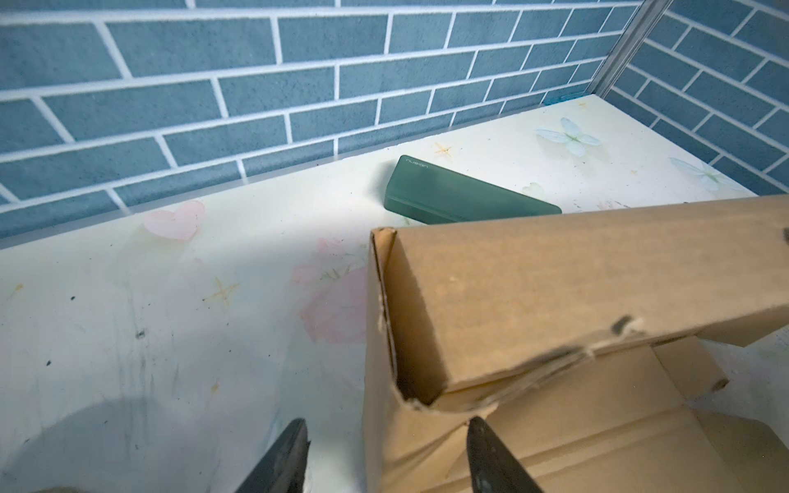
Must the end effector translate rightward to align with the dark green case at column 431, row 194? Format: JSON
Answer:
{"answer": true}
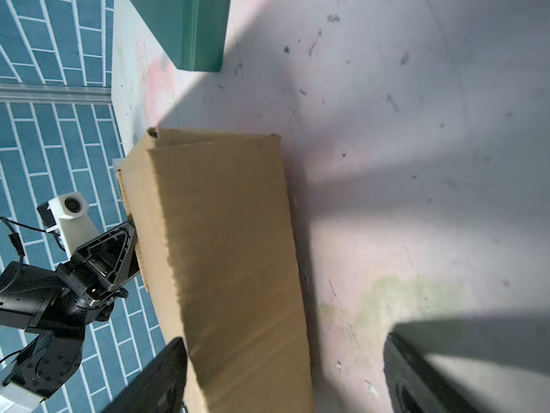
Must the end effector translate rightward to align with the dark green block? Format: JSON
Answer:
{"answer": false}
